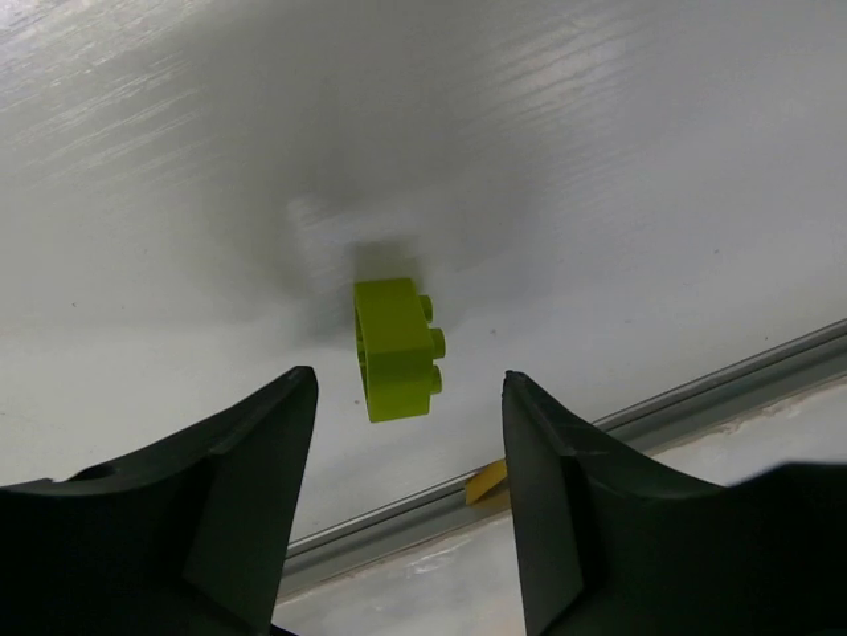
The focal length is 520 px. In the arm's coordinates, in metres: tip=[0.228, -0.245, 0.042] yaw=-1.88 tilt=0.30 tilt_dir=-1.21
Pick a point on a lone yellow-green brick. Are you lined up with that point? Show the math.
Lone yellow-green brick: at (395, 347)
Where the gripper would land: (402, 379)
Gap right in the image ≈ -0.001 m
Gap up in the image ≈ 0.010 m
Image right, in the arm's axes = (cos(yaw), sin(yaw)) = (cos(-1.88), sin(-1.88)) = (-0.304, -0.953)
Image up, in the arm's axes = (-sin(yaw), cos(yaw)) = (0.953, -0.304)
Move = gap right × image right + gap up × image up = -0.001 × (-0.304, -0.953) + 0.010 × (0.953, -0.304) = (0.010, -0.002) m
New position = tip + move = (0.228, -0.245) + (0.010, -0.002) = (0.238, -0.247) m
Length of the move = √(0.010² + (-0.002)²) = 0.010 m
Lined up (within 0.02 m)? 0.010 < 0.02, so yes
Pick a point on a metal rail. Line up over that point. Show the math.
Metal rail: at (688, 398)
Where the gripper would land: (402, 379)
Gap right in the image ≈ 0.149 m
Gap up in the image ≈ -0.083 m
Image right, in the arm's axes = (cos(yaw), sin(yaw)) = (cos(-1.88), sin(-1.88)) = (-0.304, -0.953)
Image up, in the arm's axes = (-sin(yaw), cos(yaw)) = (0.953, -0.304)
Move = gap right × image right + gap up × image up = 0.149 × (-0.304, -0.953) + (-0.083) × (0.953, -0.304) = (-0.124, -0.117) m
New position = tip + move = (0.228, -0.245) + (-0.124, -0.117) = (0.104, -0.362) m
Length of the move = √((-0.124)² + (-0.117)²) = 0.170 m
Already lined up (within 0.02 m)? 0.170 ≥ 0.02, so no
